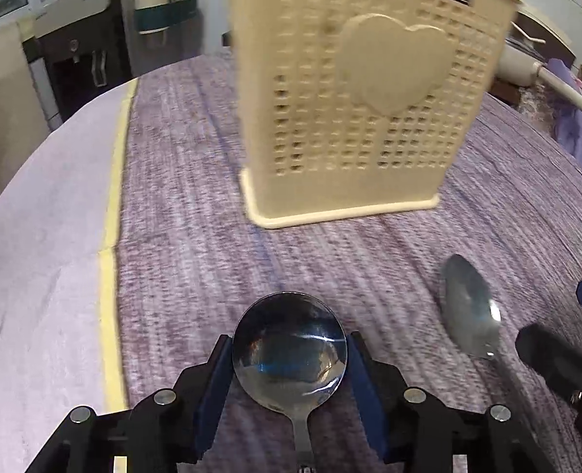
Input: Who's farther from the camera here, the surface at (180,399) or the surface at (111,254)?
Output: The surface at (111,254).
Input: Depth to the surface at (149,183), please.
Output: 19.9 cm.
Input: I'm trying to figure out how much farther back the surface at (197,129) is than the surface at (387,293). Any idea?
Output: 10.3 cm.
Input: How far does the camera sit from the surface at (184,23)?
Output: 64.7 cm.
